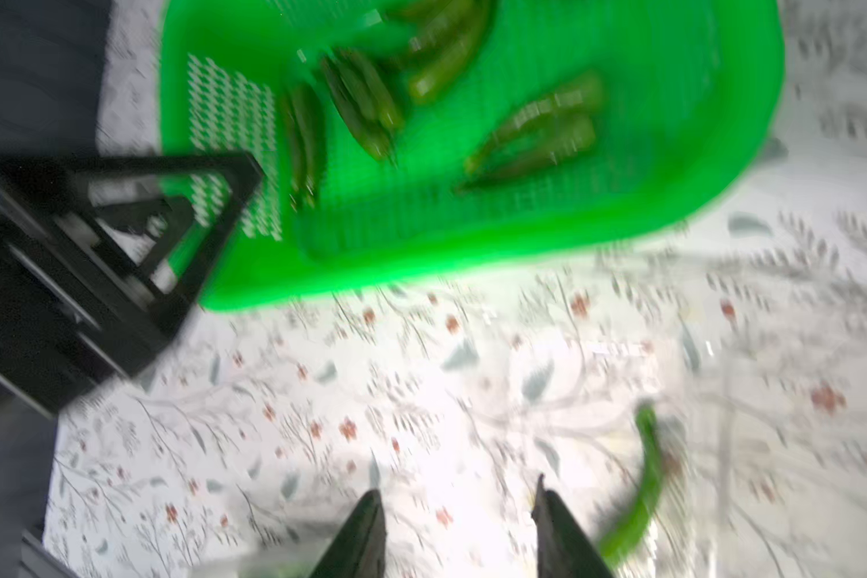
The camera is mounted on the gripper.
in-hand camera vertical offset from the tool axis to the green basket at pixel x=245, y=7 (millimetres; count up as positive): 143
the green basket left-right relation to gripper: left
the green basket forward separation from fingertips along the gripper's axis (millimetres): 331
